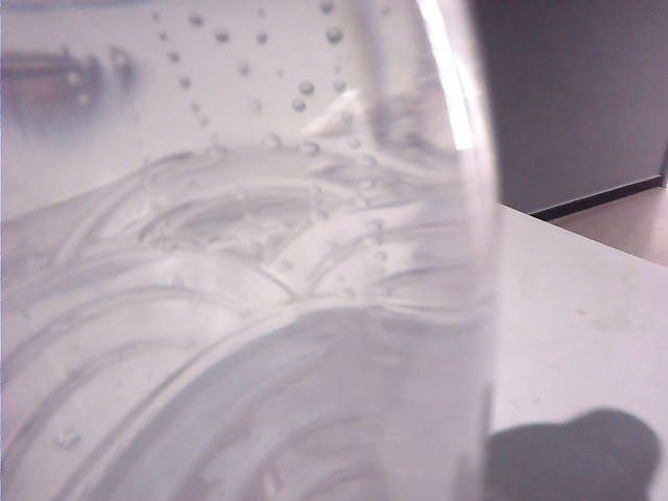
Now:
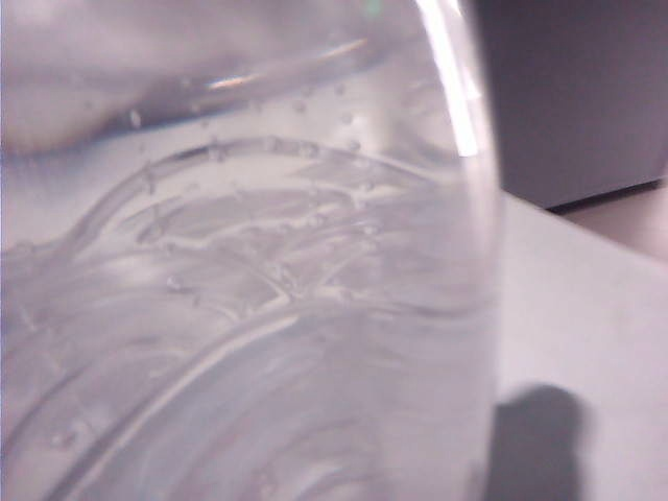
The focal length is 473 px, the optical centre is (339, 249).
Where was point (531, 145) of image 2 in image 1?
[538, 145]
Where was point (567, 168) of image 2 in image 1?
[577, 166]
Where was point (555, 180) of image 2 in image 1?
[567, 178]
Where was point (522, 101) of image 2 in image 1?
[524, 102]
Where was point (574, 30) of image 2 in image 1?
[572, 29]
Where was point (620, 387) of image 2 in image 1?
[526, 330]
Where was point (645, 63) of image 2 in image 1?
[649, 56]
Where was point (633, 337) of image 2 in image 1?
[549, 290]
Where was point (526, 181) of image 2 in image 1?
[536, 180]
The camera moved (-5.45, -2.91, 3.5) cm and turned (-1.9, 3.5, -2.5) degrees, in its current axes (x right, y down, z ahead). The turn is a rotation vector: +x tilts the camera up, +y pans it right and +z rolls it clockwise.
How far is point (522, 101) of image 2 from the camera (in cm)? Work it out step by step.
Match in image 1: (524, 102)
Lens distortion: small
Without the rotation = (524, 102) rotated by (1.9, -3.5, 2.5) degrees = (500, 96)
Parallax in x = 500 - 522 = -22 px
Pixels from centre = 500 - 339 = 161 px
Depth = (focal length × move right - pixels from centre × move ahead) / parallax = (473 × (-5.45) - 161 × 3.5) / (-22) = (-2577.85 - 563.5) / (-22) = -3141.35 / (-22) = 142.8 cm
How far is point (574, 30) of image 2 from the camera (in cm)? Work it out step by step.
Match in image 1: (572, 29)
Lens distortion: small
Without the rotation = (572, 29) rotated by (1.9, -3.5, 2.5) degrees = (550, 26)
Parallax in x = 550 - 574 = -24 px
Pixels from centre = 550 - 339 = 211 px
Depth = (focal length × move right - pixels from centre × move ahead) / parallax = (473 × (-5.45) - 211 × 3.5) / (-24) = (-2577.85 - 738.5) / (-24) = -3316.35 / (-24) = 138.2 cm
